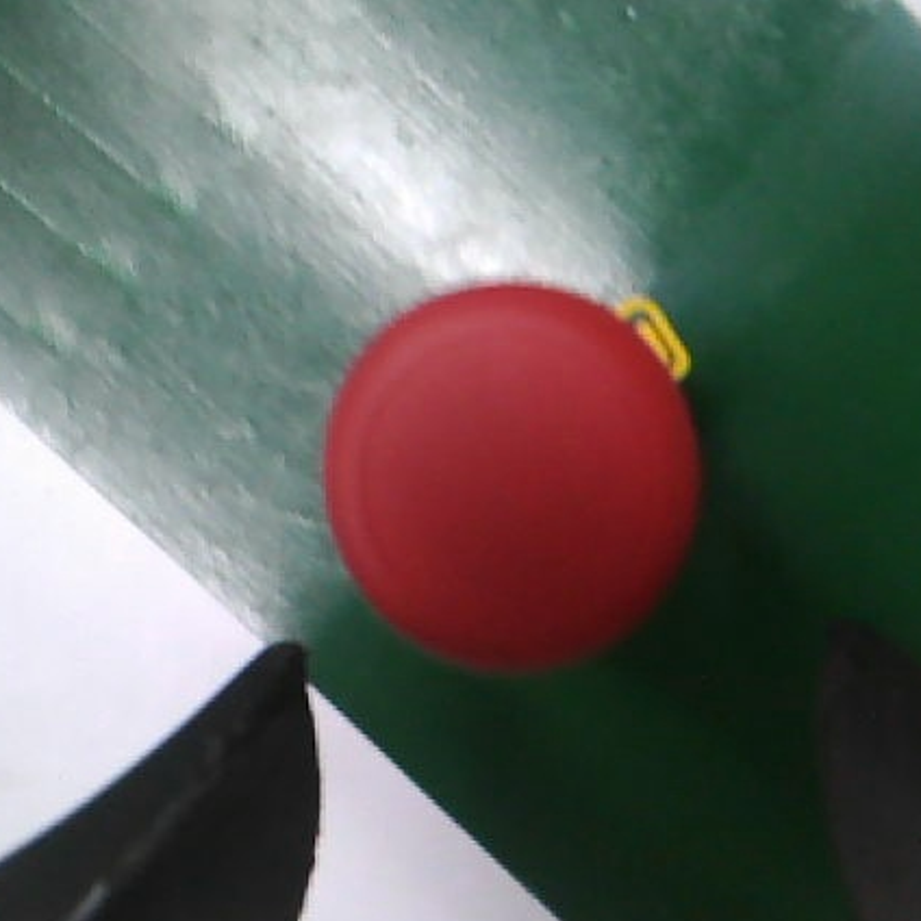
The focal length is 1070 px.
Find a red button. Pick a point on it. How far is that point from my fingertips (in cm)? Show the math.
Where the fingertips would meet: pixel (583, 718), depth ≈ 11.7 cm
Red button: pixel (511, 444), depth ≈ 12.3 cm
Ahead = object depth - fingertip depth = 12.3 - 11.7 = 0.6 cm
Right of the fingertips ≈ -0.8 cm
Down from the fingertips ≈ -3.0 cm
Straight-line distance = √(ahead² + right² + down²) = √(0.6² + (-0.8)² + (-3.0)²) = 3.2 cm
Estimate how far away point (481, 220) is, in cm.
17.7
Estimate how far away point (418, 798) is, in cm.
25.6
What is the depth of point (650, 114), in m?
0.175
